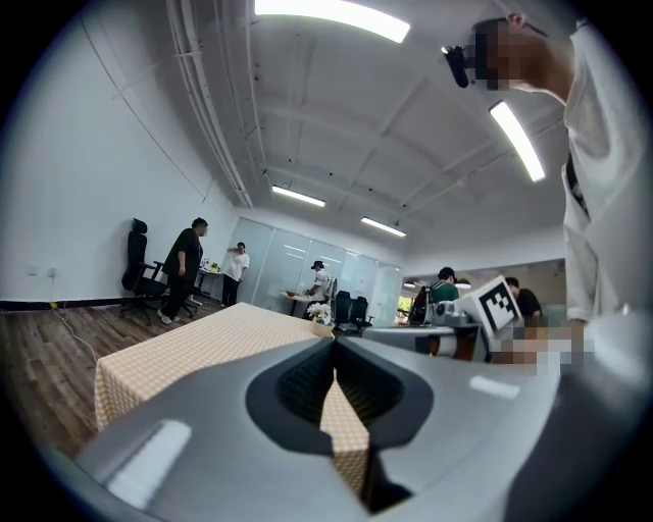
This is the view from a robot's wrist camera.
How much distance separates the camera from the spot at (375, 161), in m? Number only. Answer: 2.818
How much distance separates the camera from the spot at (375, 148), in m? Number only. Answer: 2.500
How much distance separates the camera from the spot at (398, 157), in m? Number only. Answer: 2.541
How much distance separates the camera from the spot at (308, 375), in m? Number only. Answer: 0.070
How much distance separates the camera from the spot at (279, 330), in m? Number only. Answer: 0.900
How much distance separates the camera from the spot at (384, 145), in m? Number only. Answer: 2.368
